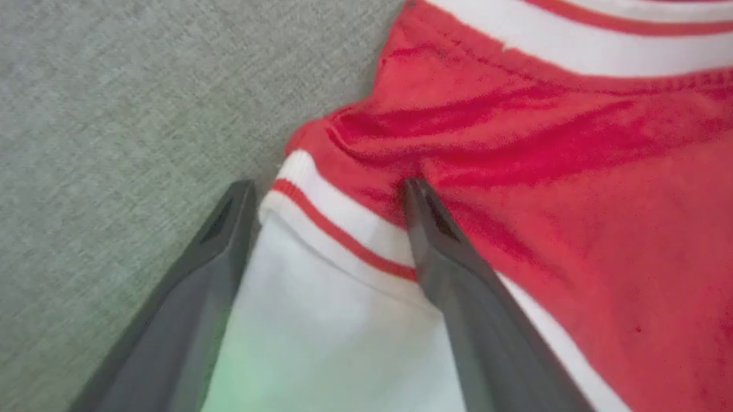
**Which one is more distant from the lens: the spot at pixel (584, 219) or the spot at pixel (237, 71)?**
the spot at pixel (584, 219)

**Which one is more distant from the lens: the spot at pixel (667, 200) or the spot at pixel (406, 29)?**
the spot at pixel (667, 200)

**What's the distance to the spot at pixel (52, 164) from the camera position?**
about 7.8 centimetres

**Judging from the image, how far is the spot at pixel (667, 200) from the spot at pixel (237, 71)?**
about 12.2 centimetres

